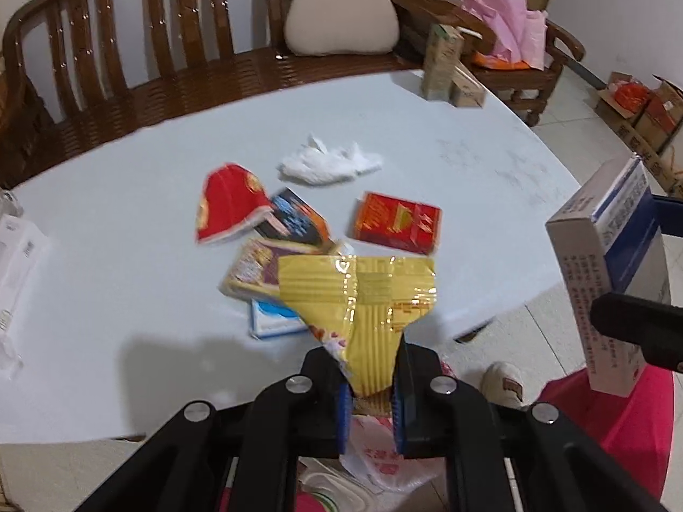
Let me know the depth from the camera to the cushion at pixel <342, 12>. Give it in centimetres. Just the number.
99
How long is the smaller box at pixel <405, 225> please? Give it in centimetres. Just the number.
9
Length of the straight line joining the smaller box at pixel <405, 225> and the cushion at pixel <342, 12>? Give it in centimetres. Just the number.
104
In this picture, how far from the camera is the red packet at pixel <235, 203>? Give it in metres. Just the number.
0.35
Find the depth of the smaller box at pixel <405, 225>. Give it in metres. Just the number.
0.36
